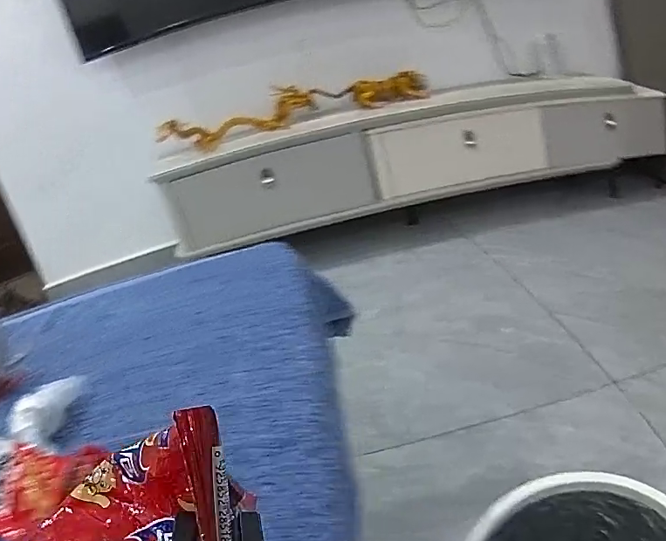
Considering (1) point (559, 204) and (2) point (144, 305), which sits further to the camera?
(1) point (559, 204)

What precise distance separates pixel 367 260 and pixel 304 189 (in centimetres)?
28.0

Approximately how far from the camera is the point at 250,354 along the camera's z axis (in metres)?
0.37

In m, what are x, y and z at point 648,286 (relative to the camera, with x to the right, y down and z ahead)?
(0.821, -0.008, 1.223)

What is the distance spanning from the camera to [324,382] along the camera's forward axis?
0.34 meters

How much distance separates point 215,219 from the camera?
1.58 metres

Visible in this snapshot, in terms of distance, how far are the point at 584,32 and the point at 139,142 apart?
1732mm

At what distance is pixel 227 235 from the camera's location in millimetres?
1607

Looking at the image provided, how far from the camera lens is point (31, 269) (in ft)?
7.99

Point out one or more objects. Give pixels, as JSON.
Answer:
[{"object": "red crinkled crisp packet", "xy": [136, 513]}]

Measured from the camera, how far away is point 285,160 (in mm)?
1558

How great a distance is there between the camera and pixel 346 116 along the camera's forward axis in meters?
1.62

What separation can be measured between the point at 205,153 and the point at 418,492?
1159 mm

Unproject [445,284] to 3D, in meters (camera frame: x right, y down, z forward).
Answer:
(0.297, 0.027, 1.404)

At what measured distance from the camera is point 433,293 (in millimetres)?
1369

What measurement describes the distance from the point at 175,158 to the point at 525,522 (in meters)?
1.46

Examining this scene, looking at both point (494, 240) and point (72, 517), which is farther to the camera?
point (494, 240)
